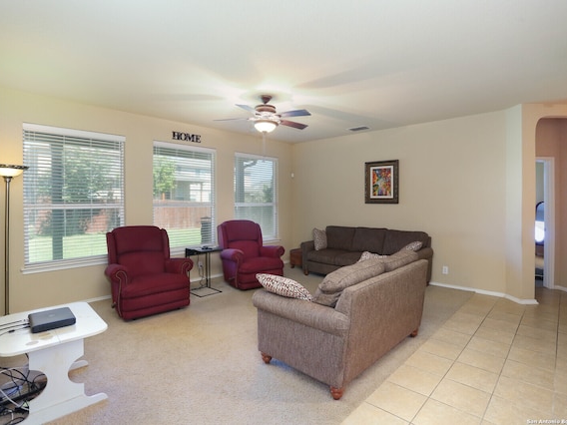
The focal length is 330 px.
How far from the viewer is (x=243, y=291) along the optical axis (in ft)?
16.2

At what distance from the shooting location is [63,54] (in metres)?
2.85

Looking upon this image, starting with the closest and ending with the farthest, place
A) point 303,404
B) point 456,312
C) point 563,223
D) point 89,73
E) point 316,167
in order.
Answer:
point 303,404
point 89,73
point 456,312
point 563,223
point 316,167

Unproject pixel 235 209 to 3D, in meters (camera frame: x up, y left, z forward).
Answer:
(0.07, 0.90, 6.15)

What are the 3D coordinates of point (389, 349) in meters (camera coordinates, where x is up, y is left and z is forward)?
(-1.18, -0.92, 2.77)

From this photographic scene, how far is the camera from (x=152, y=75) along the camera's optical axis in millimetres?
3274

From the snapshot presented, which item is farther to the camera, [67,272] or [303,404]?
[67,272]

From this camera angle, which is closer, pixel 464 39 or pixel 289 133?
pixel 464 39

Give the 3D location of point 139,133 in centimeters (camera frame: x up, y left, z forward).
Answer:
(116, 210, 483)

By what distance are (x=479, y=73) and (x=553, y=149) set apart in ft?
8.89

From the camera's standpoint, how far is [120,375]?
2613 mm

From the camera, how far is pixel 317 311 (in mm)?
2268

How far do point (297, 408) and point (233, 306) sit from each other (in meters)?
2.22

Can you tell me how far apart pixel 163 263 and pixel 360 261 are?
111 inches

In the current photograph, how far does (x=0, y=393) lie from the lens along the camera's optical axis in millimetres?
2364

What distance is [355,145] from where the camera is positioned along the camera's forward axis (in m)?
6.09

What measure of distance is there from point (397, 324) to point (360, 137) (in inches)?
158

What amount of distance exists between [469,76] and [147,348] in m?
4.09

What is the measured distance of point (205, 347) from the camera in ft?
10.1

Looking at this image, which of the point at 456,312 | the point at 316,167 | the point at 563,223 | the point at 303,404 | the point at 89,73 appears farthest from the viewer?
the point at 316,167

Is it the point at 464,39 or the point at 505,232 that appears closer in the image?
the point at 464,39

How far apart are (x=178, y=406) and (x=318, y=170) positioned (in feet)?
17.0

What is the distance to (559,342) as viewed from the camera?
9.90 feet
